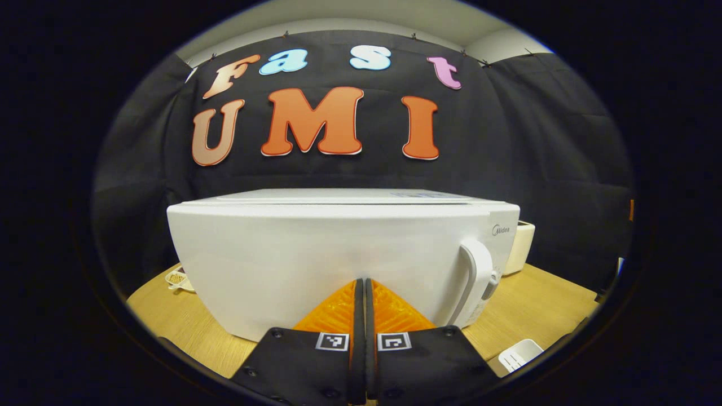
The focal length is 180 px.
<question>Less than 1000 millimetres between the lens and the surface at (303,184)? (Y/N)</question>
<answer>Y.</answer>
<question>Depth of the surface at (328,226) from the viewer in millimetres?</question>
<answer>I'd estimate 131 millimetres.</answer>
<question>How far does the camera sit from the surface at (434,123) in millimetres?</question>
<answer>The camera is 653 millimetres from the surface at (434,123).</answer>
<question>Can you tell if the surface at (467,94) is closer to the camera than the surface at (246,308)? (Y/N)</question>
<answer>N.</answer>
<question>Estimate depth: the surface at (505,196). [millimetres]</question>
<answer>About 736 millimetres from the camera.</answer>
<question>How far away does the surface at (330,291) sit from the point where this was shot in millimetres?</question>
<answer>It's roughly 141 millimetres from the lens.</answer>
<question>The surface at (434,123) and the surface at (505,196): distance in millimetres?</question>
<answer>Estimated: 581 millimetres.</answer>
